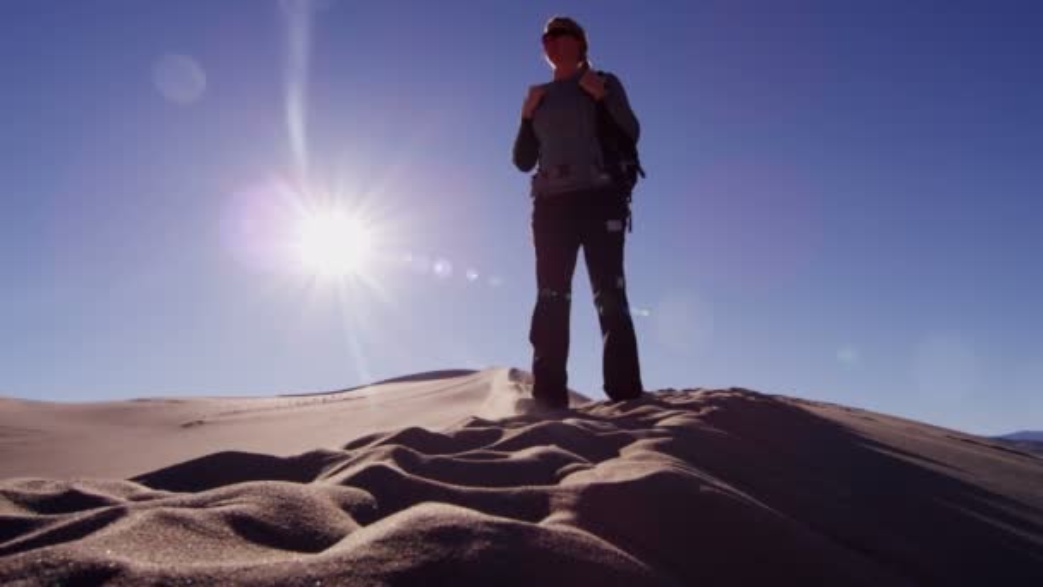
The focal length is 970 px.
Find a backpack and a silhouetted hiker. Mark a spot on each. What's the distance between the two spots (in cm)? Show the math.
Backpack: pixel (618, 153), depth ≈ 430.0 cm
Silhouetted hiker: pixel (575, 213), depth ≈ 426.8 cm
Difference across the image ≈ 33.0 cm
Depth difference = 430.0 − 426.8 = 3.2 cm
Straight-line distance = √(difference across the image² + depth difference²) = √(33.0² + 3.2²) = 33.2 cm
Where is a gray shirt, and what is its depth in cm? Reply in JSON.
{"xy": [570, 136], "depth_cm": 425.8}
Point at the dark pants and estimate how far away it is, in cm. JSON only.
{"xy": [606, 287], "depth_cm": 419.8}
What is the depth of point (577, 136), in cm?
424.7
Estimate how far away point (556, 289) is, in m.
4.250
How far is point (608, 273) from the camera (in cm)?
419.0
